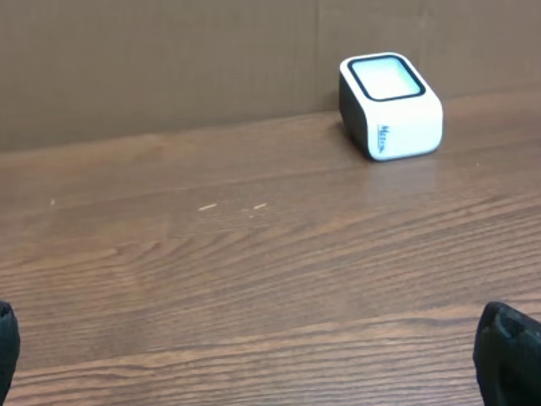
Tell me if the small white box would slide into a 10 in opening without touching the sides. yes
